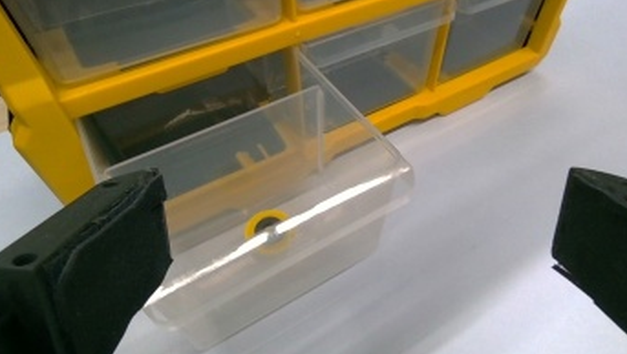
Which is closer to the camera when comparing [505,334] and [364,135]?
[364,135]

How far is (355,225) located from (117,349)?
0.158m

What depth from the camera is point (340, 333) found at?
222mm

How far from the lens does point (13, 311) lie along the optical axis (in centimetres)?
6.1

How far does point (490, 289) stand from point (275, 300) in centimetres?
13.0

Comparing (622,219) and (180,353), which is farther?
(180,353)

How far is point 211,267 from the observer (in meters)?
0.141

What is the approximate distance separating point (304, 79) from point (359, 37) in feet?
0.144

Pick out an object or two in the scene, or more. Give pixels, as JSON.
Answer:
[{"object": "small yellow ring", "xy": [267, 229]}]

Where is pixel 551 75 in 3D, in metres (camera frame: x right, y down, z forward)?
(0.231, -0.099, 0.374)

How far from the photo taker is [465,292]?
0.234 m

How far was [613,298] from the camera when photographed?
0.075 m

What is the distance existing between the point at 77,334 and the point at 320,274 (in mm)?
171

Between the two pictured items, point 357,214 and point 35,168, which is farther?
point 35,168

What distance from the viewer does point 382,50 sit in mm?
267

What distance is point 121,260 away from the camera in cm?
7.7

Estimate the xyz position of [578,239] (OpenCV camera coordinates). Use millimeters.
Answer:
(57, 14, 82)

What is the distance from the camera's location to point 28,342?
62mm
